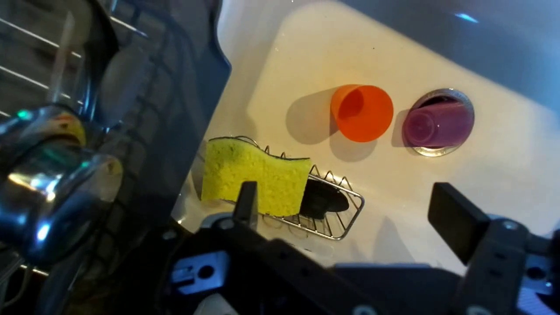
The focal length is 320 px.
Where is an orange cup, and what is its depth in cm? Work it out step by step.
Location: (360, 102)
Opposite edges: (362, 85), (362, 141)
Span in the image = 141 - 85 = 56 px
Real span ≈ 7.5 cm
Distance = focal length * real span / span in the image = 320 * 7.5 / 56 = 42.9 cm
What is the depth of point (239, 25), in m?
0.457
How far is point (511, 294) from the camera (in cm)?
7.5
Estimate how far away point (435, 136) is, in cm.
47.2
